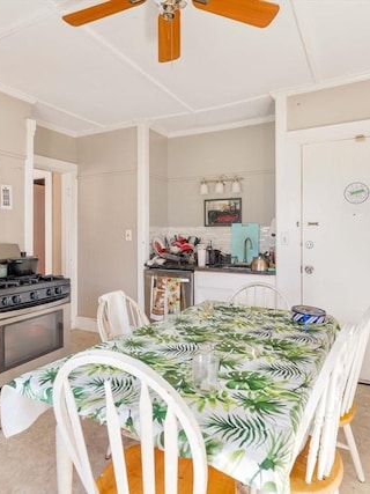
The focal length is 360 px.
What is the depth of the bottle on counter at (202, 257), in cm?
397.1
